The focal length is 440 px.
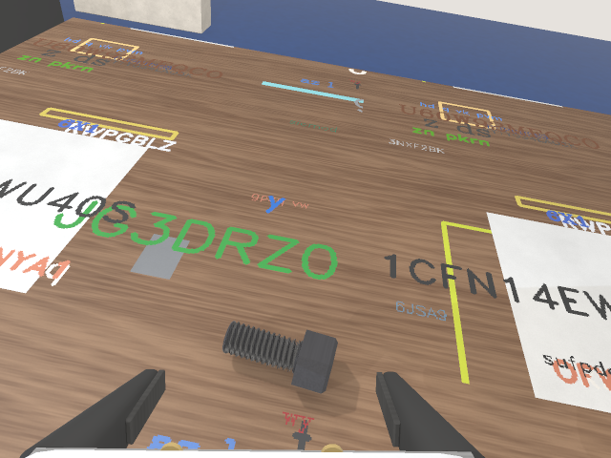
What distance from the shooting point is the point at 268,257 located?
270 mm

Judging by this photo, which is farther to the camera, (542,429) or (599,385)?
(599,385)

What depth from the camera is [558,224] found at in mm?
334

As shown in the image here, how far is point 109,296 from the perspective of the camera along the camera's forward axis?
0.234m

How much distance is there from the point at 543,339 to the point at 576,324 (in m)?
0.028

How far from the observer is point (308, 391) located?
0.678 ft

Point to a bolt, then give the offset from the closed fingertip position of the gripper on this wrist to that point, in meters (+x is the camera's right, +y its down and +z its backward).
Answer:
(285, 353), offset (0.003, 0.005, -0.051)

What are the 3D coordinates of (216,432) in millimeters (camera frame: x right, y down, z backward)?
(-38, 87, -187)

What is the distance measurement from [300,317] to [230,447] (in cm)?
7.5

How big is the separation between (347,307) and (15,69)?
0.393m

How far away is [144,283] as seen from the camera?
0.796 ft

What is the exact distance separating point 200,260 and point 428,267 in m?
0.142

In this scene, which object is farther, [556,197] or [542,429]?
[556,197]

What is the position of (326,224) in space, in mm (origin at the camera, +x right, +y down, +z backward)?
(14, -3, -300)

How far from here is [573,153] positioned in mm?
427

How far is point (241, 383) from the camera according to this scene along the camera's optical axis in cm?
20.6

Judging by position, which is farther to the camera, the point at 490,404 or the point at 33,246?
the point at 33,246

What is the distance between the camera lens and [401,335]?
23.8cm
